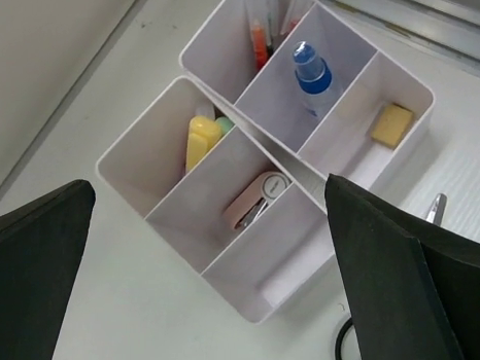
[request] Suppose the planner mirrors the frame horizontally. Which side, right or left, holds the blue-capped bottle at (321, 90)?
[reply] left
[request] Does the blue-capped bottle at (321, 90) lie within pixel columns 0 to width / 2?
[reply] no
